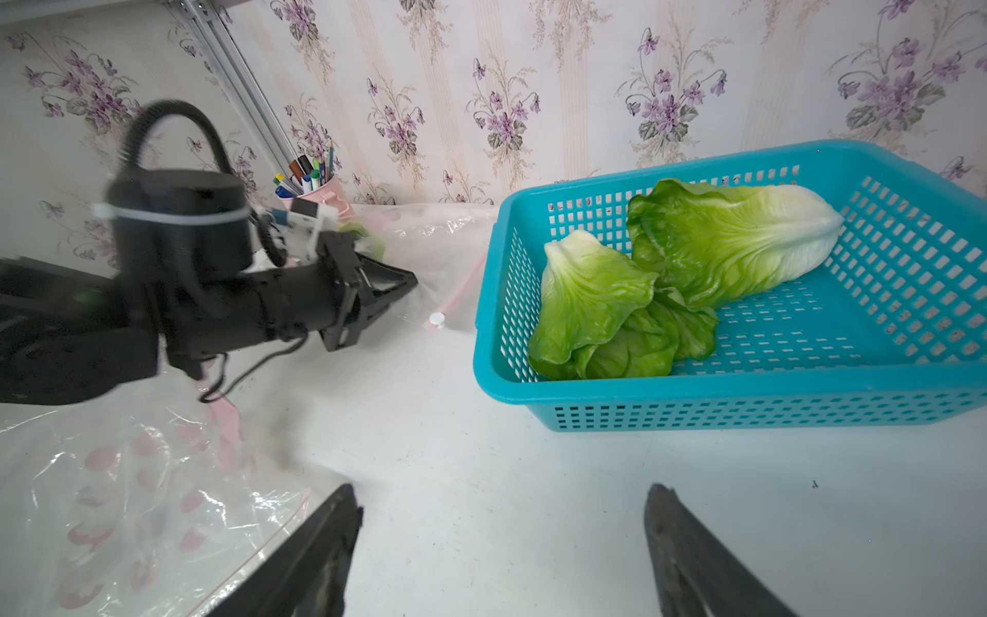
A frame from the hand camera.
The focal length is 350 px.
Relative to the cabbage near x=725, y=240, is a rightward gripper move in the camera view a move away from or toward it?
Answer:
toward
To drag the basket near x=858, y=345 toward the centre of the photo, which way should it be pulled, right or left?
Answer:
left
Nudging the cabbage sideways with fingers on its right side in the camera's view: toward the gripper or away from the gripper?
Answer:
toward the gripper
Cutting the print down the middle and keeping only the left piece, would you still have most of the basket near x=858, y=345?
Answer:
no
